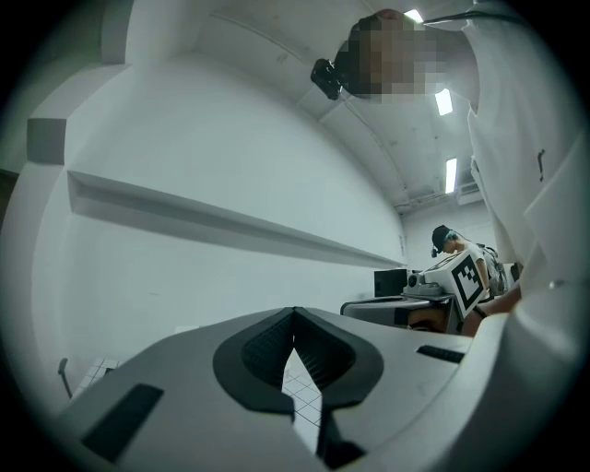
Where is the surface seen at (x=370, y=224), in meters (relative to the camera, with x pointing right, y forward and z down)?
(1.015, 1.715, -0.151)

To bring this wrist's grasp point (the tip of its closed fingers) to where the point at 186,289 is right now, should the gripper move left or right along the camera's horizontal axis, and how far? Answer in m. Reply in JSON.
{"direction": "left", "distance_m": 0.534}

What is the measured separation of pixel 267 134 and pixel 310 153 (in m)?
0.45

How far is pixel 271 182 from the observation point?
2.698ft

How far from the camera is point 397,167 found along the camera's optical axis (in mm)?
2166

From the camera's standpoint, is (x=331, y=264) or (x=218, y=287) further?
(x=331, y=264)

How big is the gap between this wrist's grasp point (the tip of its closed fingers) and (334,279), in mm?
1229

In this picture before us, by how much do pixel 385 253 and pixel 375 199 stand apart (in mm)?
938

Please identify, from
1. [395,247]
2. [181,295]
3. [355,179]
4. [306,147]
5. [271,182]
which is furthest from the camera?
[395,247]

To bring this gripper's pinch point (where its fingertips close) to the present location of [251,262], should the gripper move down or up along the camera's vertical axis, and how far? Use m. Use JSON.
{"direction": "down", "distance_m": 0.104}

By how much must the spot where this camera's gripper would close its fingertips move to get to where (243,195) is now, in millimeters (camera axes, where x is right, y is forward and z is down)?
(-268, 575, -261)

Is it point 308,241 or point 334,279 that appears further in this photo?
point 334,279

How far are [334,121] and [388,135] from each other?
910mm

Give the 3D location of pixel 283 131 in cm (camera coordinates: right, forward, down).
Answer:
(-8.9, 101.7, -88.9)

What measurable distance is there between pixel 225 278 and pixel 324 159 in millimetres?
1410

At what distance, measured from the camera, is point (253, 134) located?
807 mm

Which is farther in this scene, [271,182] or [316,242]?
[316,242]

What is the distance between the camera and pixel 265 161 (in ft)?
2.71

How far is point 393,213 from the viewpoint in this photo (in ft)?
9.78

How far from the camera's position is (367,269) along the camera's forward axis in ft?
5.55

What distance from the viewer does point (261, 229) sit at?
882mm

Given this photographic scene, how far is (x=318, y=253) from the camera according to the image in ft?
3.81

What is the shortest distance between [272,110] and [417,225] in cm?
448.5

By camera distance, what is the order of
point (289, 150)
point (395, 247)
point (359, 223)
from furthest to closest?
point (395, 247)
point (359, 223)
point (289, 150)

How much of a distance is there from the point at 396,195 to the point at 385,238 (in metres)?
1.71

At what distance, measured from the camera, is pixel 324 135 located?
4.898 feet

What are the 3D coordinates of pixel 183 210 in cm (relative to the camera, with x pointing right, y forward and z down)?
(-57.9, 61.6, -13.3)
